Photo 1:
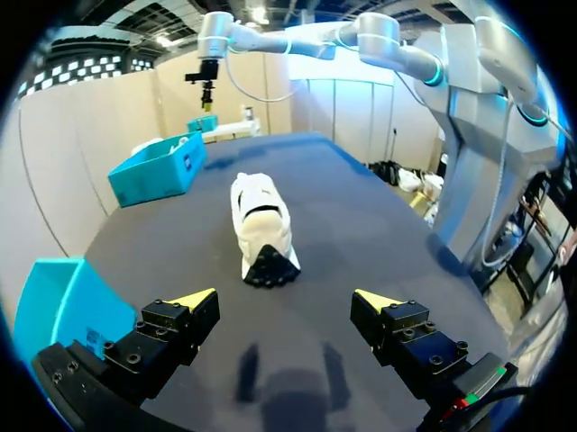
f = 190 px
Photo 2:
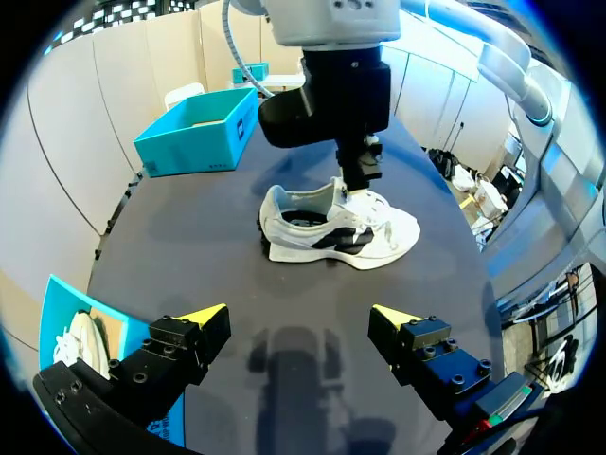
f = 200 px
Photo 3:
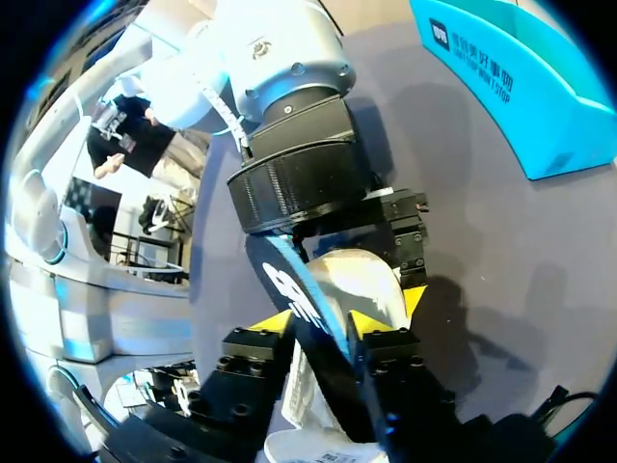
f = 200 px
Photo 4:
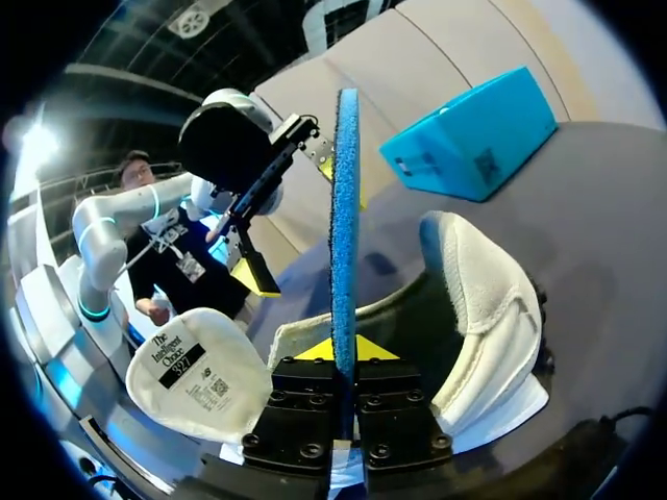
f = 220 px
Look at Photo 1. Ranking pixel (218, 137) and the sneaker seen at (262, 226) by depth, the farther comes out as pixel (218, 137).
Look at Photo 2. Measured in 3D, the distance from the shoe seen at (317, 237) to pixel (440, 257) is 287 mm.
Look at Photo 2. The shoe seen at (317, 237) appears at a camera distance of 285 mm.
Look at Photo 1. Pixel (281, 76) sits 1777 mm from the camera.
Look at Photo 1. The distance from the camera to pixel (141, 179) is 473 mm.
